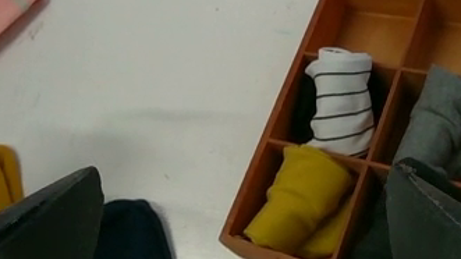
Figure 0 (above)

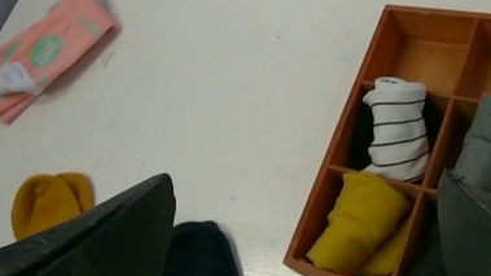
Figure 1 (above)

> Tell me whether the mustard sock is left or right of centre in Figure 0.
Right.
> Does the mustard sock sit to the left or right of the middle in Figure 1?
Right.
